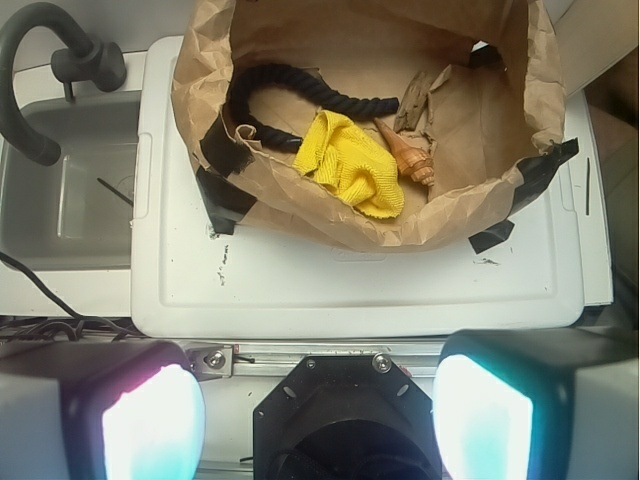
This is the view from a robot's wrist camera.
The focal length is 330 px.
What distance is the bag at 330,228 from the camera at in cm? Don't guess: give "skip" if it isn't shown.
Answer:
17.4
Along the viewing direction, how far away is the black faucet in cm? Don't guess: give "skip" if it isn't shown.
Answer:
28.0
